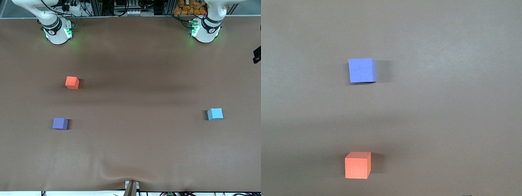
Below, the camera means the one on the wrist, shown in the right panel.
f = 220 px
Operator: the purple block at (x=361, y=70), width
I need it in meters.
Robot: approx. 0.07 m
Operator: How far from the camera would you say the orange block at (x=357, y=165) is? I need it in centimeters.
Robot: approx. 60 cm
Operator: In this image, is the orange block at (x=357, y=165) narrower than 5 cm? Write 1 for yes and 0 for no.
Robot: 0
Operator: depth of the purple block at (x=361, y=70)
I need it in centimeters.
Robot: approx. 56 cm
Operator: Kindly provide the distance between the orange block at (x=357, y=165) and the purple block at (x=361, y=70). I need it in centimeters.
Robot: approx. 26 cm
